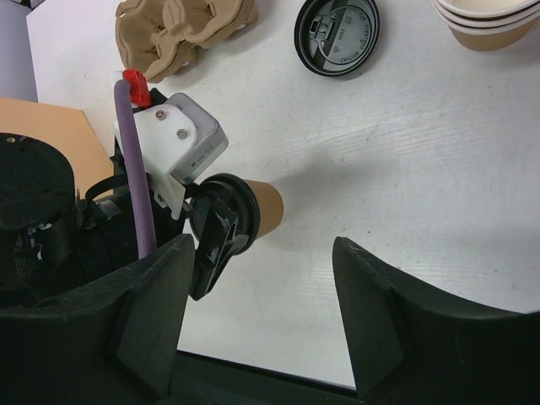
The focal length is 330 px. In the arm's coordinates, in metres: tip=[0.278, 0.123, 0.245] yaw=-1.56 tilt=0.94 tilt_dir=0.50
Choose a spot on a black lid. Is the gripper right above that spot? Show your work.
Black lid: pixel (336, 31)
Going straight down, the gripper lands at: (387, 205)
Error right in the image: about -0.055 m
Error up in the image: about 0.188 m
Image right, in the arm's axes = (cos(yaw), sin(yaw)) = (cos(-1.56), sin(-1.56)) = (0.011, -1.000)
Image up, in the arm's axes = (-sin(yaw), cos(yaw)) = (1.000, 0.011)
Move = error right * image right + error up * image up = -0.055 * (0.011, -1.000) + 0.188 * (1.000, 0.011) = (0.187, 0.057) m
Target = tip + move = (0.278, 0.123) + (0.187, 0.057) = (0.465, 0.180) m
Distance to move = sqrt(0.187^2 + 0.057^2) = 0.195 m
Lined up (within 0.02 m)? 0.195 >= 0.02, so no
